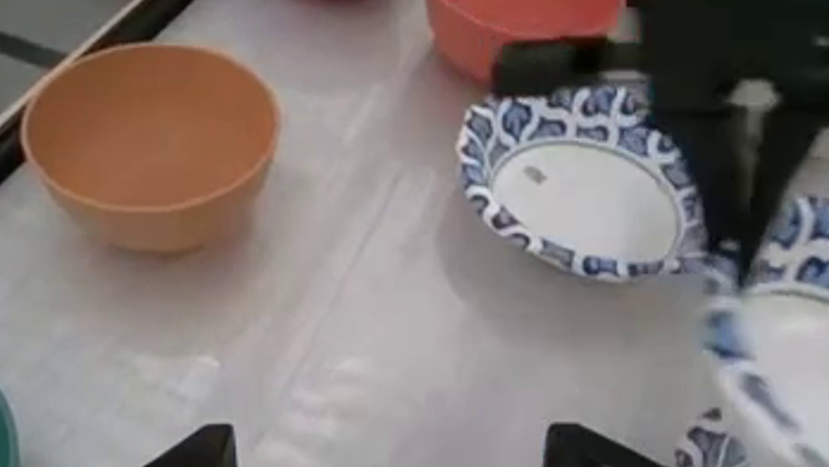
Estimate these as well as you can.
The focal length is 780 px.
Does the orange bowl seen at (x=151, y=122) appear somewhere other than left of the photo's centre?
No
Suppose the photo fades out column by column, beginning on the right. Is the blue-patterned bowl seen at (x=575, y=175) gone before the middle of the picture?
Yes
